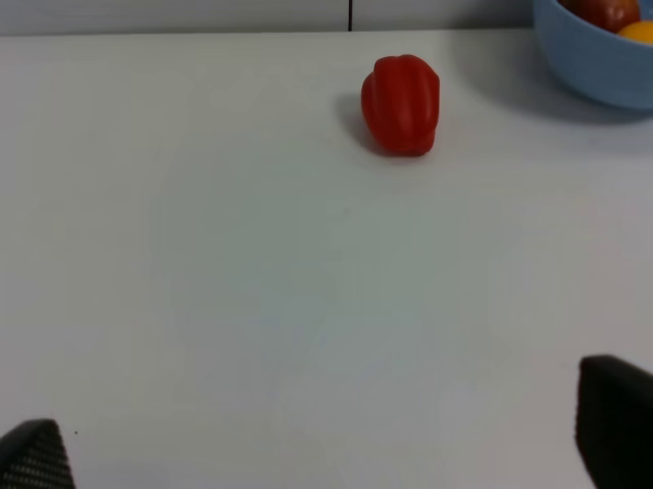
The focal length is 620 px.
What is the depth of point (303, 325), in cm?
43.7
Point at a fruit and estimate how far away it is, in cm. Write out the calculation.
Pixel: (400, 97)
Edges: (400, 56), (400, 153)
Size in the image = 153 - 56 = 97 px
Real size ~ 8.3 cm
Distance = focal length * real size / size in the image = 620 * 8.3 / 97 = 53.1 cm
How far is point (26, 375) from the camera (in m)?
0.414
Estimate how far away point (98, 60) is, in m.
0.646
